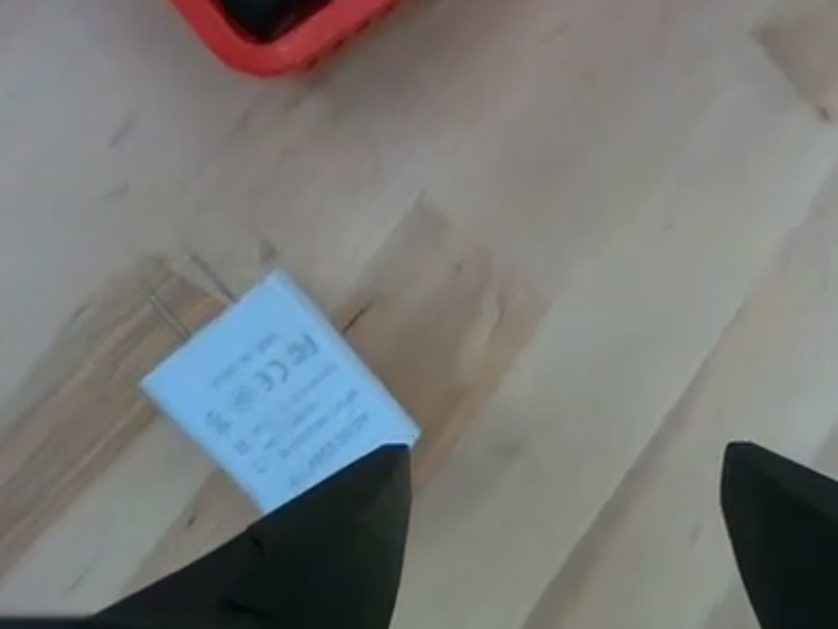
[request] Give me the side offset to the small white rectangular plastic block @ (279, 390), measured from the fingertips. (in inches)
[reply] That's 2.3 inches left.
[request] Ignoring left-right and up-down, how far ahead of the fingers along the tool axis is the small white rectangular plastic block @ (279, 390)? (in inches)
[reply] 1.4 inches.
